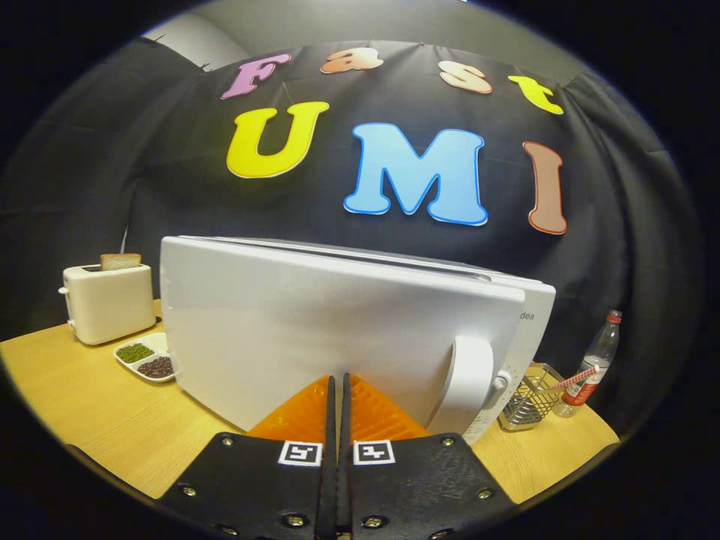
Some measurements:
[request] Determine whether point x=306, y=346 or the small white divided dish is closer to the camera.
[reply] Point x=306, y=346 is closer to the camera.
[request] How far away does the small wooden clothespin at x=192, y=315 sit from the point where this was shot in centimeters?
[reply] I can't see the small wooden clothespin here.
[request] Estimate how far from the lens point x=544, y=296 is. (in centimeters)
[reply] Roughly 16.0 centimeters from the viewpoint.
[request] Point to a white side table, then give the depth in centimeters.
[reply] I can't answer that: there isn't a white side table in the photo.
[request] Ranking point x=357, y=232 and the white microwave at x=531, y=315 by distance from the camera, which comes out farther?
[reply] point x=357, y=232
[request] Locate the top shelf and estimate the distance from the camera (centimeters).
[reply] I can't spot any top shelf.
